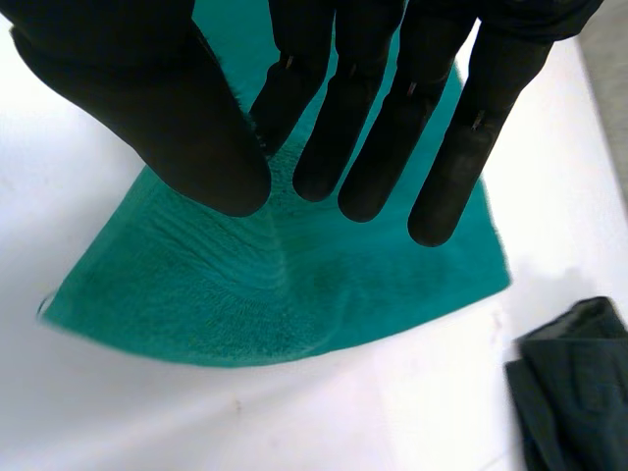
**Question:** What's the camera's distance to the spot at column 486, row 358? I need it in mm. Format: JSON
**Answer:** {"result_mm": 349}

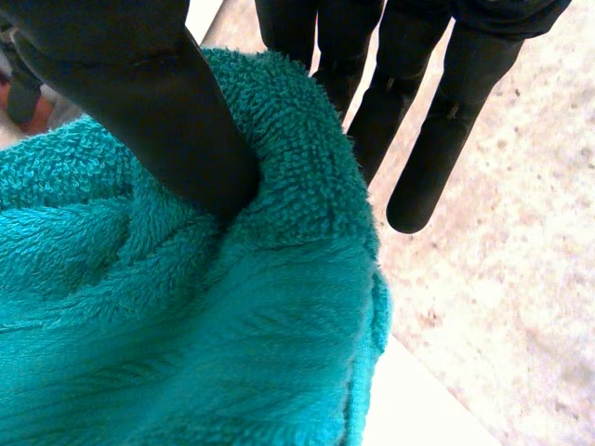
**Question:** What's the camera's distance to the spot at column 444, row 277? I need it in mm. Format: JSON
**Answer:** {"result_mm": 597}

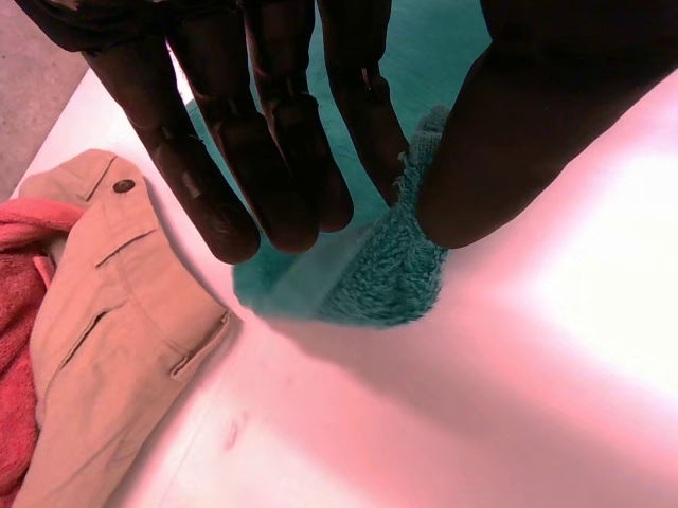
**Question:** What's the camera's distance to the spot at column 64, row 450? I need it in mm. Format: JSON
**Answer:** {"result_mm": 236}

